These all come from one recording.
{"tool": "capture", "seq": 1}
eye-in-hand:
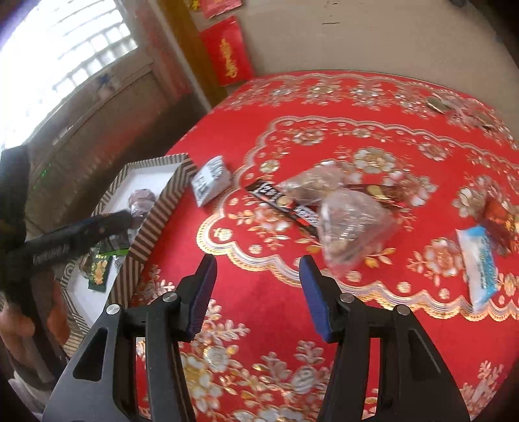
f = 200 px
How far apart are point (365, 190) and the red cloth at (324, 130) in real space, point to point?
roughly 5.6 inches
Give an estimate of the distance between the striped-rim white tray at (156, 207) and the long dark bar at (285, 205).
roughly 6.8 inches
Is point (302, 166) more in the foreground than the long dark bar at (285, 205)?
no
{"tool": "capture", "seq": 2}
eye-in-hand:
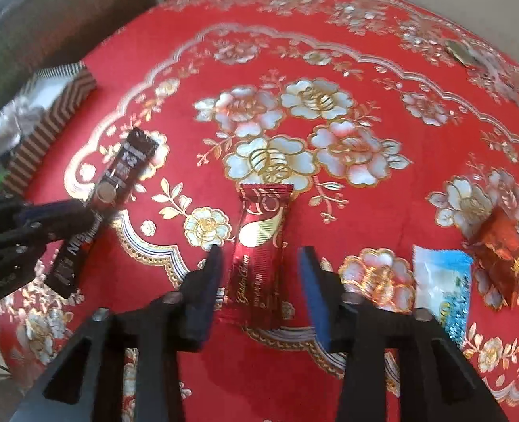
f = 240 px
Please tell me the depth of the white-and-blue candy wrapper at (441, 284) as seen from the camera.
roughly 4.1 inches
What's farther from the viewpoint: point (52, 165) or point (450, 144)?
point (52, 165)
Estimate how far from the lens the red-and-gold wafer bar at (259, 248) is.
roughly 5.2 inches
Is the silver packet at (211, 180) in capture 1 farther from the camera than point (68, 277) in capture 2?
yes
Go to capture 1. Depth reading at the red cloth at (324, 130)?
roughly 11.2 inches
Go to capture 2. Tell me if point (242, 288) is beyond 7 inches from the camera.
no
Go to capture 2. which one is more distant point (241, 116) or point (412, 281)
point (241, 116)
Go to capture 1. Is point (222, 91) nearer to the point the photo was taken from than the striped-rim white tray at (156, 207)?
no
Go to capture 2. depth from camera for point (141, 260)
roughly 5.8 inches
